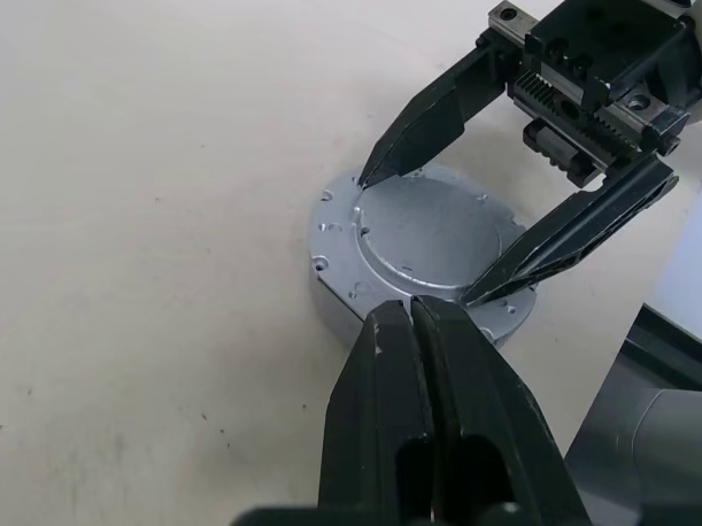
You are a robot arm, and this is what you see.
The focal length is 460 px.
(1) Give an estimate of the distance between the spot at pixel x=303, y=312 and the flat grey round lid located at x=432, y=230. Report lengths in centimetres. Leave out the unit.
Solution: 5.9
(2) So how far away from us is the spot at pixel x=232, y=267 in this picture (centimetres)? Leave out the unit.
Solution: 18.7
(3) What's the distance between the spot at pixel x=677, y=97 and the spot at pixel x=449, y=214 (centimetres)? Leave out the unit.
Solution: 8.3
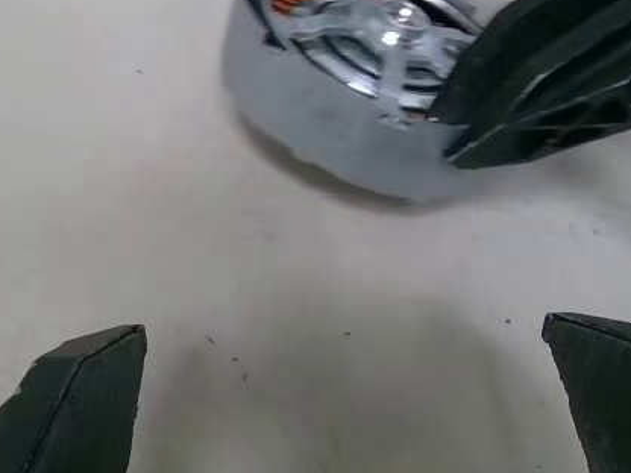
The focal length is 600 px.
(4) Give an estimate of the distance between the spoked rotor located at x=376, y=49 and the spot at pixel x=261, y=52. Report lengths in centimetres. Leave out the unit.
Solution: 2.9
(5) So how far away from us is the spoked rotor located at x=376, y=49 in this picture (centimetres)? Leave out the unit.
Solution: 15.4
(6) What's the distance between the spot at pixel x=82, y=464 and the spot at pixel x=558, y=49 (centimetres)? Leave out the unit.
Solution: 11.3
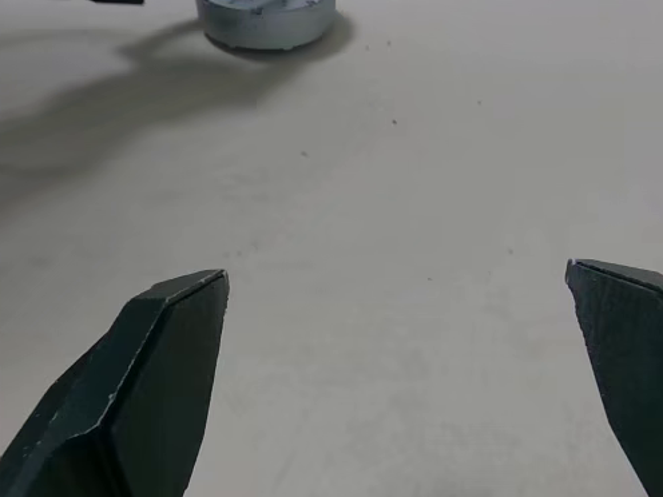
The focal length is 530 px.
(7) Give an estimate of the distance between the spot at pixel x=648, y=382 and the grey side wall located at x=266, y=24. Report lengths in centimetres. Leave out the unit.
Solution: 28.9
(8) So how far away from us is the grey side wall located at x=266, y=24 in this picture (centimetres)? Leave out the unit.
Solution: 30.8
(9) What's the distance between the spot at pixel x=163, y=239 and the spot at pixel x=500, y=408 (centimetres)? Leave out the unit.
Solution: 14.6
